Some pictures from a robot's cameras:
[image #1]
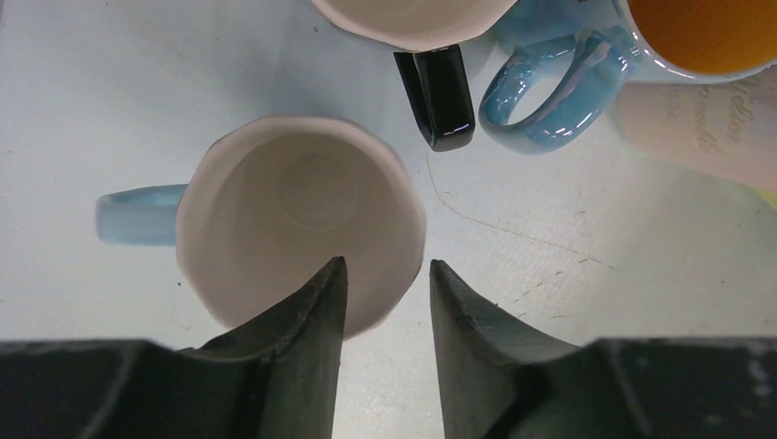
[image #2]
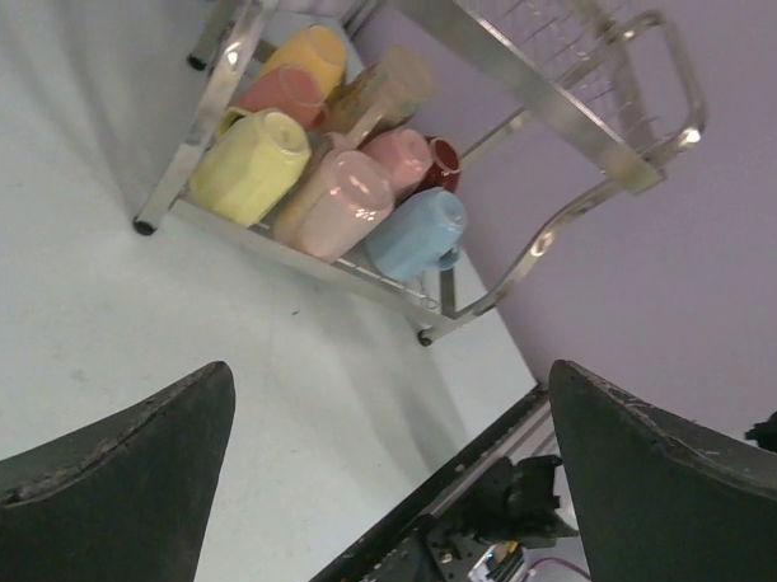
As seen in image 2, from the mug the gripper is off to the right.
